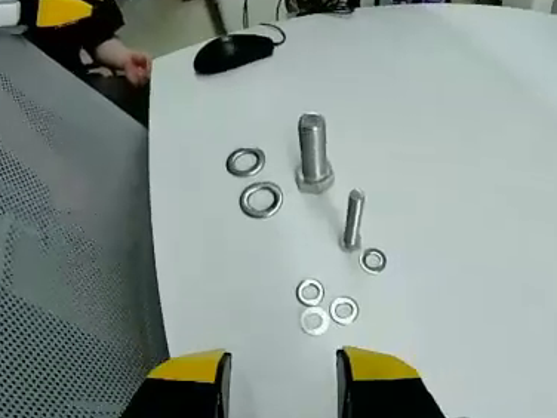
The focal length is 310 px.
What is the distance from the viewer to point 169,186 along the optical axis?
277 millimetres

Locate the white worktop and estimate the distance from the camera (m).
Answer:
[517, 126], 0.274 m

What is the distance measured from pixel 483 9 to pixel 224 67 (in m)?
0.618

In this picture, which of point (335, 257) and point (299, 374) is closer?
point (299, 374)

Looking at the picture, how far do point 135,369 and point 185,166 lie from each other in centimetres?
18.8

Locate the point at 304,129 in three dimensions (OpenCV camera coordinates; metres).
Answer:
(0.018, -0.053, 0.205)

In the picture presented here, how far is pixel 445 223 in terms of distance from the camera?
0.729 feet

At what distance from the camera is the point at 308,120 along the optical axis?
0.667 feet

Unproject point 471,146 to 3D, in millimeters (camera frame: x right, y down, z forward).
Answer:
(192, -63, 264)

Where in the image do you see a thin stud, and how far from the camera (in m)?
(353,220), 0.190 m

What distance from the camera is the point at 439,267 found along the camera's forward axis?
0.203 meters

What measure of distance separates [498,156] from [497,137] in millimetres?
31

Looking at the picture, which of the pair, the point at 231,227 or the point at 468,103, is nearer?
the point at 231,227

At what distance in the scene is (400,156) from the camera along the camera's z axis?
26.4cm

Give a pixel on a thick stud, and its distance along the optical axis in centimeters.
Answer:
(313, 150), 21.8 centimeters

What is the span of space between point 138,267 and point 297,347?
157 mm

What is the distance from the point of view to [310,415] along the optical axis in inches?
6.30

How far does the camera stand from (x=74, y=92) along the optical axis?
257 millimetres

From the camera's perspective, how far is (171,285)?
221 mm

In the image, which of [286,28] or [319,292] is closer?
[319,292]
